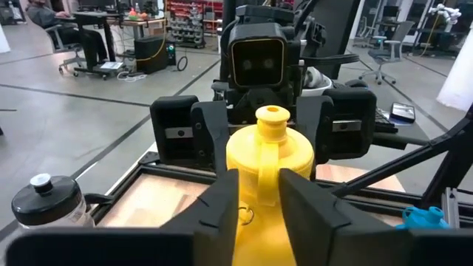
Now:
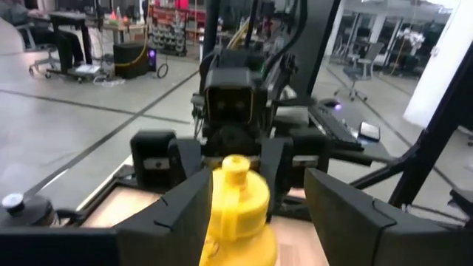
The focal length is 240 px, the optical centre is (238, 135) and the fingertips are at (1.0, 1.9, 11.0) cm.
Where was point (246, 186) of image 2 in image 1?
[286, 140]
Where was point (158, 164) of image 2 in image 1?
[181, 133]
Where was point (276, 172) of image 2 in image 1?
[315, 133]
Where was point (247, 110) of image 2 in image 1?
[277, 68]
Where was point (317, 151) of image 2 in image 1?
[359, 114]
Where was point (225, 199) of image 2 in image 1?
[261, 154]
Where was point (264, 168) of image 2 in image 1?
[301, 128]
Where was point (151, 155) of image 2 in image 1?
[173, 126]
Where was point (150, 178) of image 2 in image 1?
[172, 151]
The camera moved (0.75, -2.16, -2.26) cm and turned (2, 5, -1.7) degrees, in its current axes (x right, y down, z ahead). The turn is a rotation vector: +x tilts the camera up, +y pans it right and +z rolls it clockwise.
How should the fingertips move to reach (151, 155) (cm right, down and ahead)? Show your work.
In image 1: (173, 126)
Lens distortion: small
Without the rotation = (173, 126) rotated by (-2, -5, 1.7) degrees = (150, 132)
Disparity in y = 132 − 155 = -23 px
Pixels from centre = 132 − 135 = -3 px
Depth = (focal length × move down − pixels from centre × move ahead) / disparity = (240 × (-2.16) − (-3) × (-2.26)) / (-23) = (-518.4 − 6.78) / (-23) = -525.18 / (-23) = 22.8 cm
Right of the camera = (x − centre x) × depth / focal length = (151 − 238) × 22.8 / 240 = -8.3 cm
Down from the camera = (y − centre y) × depth / focal length = (155 − 135) × 22.8 / 240 = 1.9 cm
Offset = (right, down, depth) − fingertips = (-8.3, 1.9, 22.8) − (1.0, 1.9, 11.0) = (-9.3, 0.0, 11.8) cm
Between the fingers? no
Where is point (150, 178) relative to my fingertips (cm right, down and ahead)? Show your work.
In image 1: (172, 151)
Lens distortion: small
Without the rotation = (172, 151) rotated by (-2, -5, 1.7) degrees = (148, 158)
Disparity in y = 158 − 178 = -20 px
Pixels from centre = 158 − 135 = 23 px
Depth = (focal length × move down − pixels from centre × move ahead) / disparity = (240 × (-2.16) − 23 × (-2.26)) / (-20) = (-518.4 − (-51.98)) / (-20) = -466.42 / (-20) = 23.3 cm
Right of the camera = (x − centre x) × depth / focal length = (150 − 238) × 23.3 / 240 = -8.5 cm
Down from the camera = (y − centre y) × depth / focal length = (178 − 135) × 23.3 / 240 = 4.2 cm
Offset = (right, down, depth) − fingertips = (-8.5, 4.2, 23.3) − (1.0, 1.9, 11.0) = (-9.5, 2.3, 12.3) cm
Between the fingers? no
